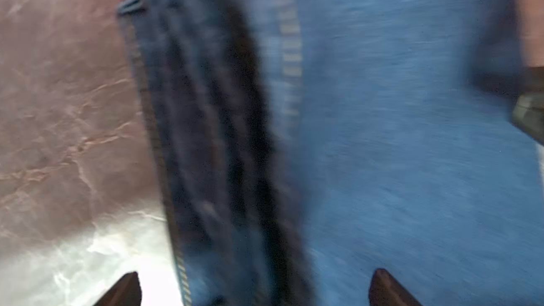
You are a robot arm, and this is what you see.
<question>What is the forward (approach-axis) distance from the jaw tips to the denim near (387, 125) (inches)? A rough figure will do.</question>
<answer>2 inches along the approach axis.</answer>
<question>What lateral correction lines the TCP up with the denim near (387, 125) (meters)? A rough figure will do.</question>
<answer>Just about 0.06 meters right.</answer>
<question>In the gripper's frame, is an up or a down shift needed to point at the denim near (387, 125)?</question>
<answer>You'd move up.</answer>
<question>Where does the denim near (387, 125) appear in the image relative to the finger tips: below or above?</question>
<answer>In the image, the denim near (387, 125) is above the finger tips.</answer>
